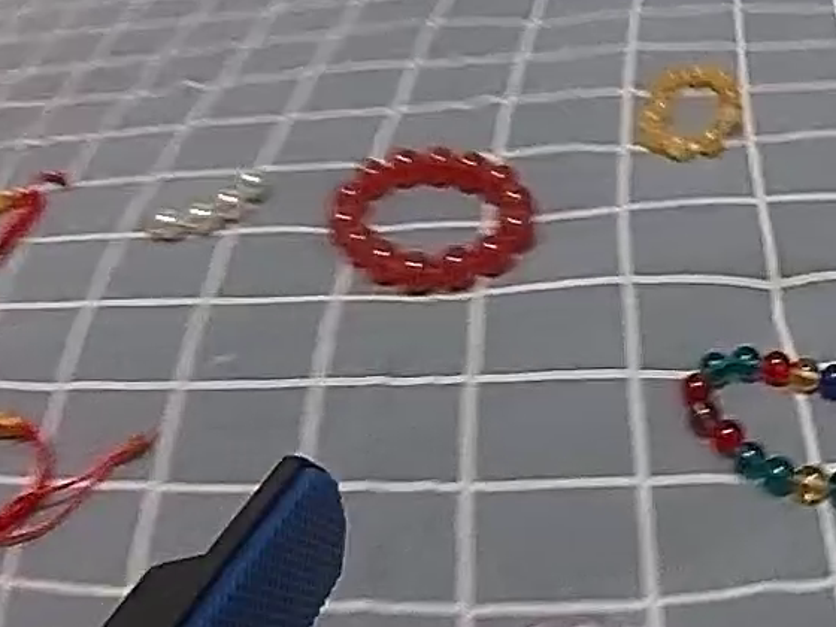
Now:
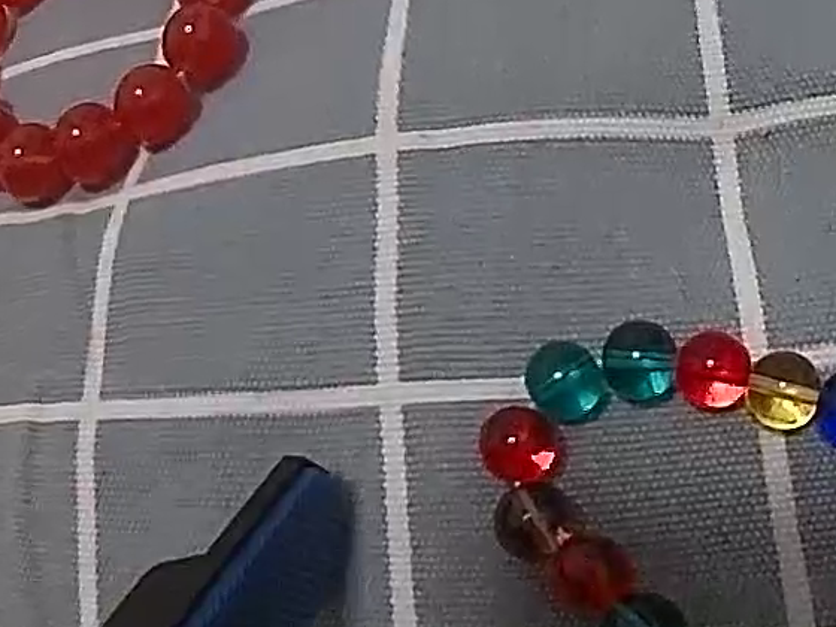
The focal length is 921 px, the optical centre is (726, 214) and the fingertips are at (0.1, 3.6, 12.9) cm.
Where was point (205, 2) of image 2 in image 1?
[518, 211]
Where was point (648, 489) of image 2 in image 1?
[750, 409]
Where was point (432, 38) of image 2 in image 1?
[641, 239]
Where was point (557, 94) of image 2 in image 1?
[701, 265]
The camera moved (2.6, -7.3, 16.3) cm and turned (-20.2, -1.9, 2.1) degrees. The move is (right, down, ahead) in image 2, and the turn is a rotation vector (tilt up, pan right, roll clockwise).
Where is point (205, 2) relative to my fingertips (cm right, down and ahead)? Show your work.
In image 1: (518, 211)
Lens distortion: too large to triangulate
Depth by eye ≈ 13.9 cm
Right of the camera ≈ -9.1 cm
Down from the camera ≈ -3.7 cm
From the fingertips = (right, down, depth) - fingertips = (-9.1, -3.7, 13.9) - (0.1, 3.6, 12.9) = (-9.2, -7.3, 1.0) cm
Would closing now pinch that exact spot? no
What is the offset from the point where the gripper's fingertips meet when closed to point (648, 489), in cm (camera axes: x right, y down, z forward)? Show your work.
In image 1: (750, 409)
Lens distortion: small
Without the rotation = (750, 409) rotated by (20.2, 1.9, -2.1) degrees = (782, 79)
Parallax in y = 79 - 489 = -410 px
Pixels from centre = 79 - 214 = -135 px
Depth = (focal length × move down - pixels from centre × move ahead) / parallax = (921 × (-7.3) - (-135) × 16.3) / (-410) = (-6723.3 - (-2200.5)) / (-410) = -4522.8 / (-410) = 11.0 cm
Right of the camera = (x - centre x) × depth / focal length = (648 - 726) × 11.0 / 921 = -0.9 cm
Down from the camera = (y - centre y) × depth / focal length = (489 - 214) × 11.0 / 921 = 3.3 cm
From the fingertips = (right, down, depth) - fingertips = (-0.9, 3.3, 11.0) - (0.1, 3.6, 12.9) = (-1.0, -0.3, -1.9) cm
Would closing now pinch that exact spot? yes
